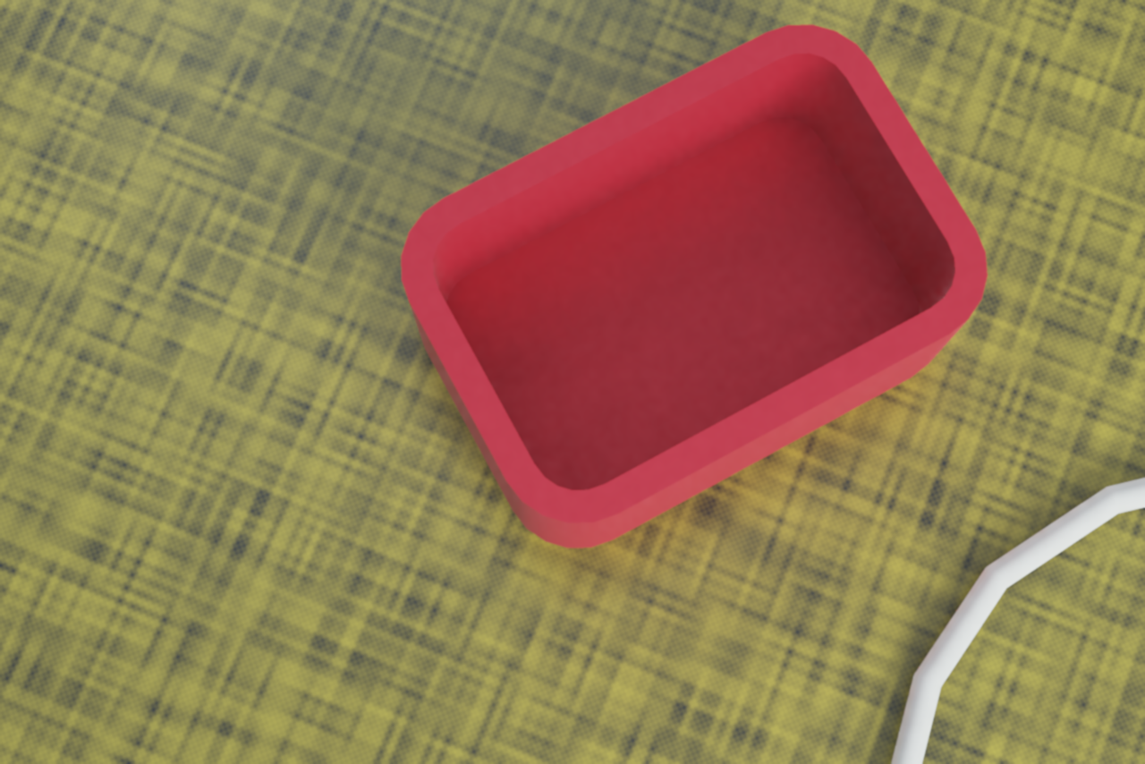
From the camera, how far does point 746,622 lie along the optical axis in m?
0.340

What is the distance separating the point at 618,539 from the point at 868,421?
0.183 ft

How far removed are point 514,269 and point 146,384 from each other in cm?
7.8

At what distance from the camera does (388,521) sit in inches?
13.55

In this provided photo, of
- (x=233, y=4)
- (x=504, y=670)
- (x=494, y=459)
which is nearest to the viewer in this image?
(x=494, y=459)

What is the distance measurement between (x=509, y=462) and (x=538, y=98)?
0.091 meters

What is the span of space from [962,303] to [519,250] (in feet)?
0.297

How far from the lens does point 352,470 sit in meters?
0.346

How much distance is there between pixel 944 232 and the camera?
1.050 feet

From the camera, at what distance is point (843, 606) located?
0.341 metres

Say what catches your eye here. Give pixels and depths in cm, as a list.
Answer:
- tray (691, 283): 35.2 cm

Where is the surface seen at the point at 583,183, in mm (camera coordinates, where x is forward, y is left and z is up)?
(336, -2, 38)

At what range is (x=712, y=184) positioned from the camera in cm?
35.6

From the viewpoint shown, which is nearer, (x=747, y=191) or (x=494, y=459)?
(x=494, y=459)

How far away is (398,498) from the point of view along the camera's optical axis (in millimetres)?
345

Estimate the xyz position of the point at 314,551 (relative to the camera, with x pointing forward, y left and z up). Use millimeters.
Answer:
(343, 51, -33)

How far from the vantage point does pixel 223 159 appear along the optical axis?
360 mm

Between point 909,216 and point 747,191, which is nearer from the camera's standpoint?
point 909,216
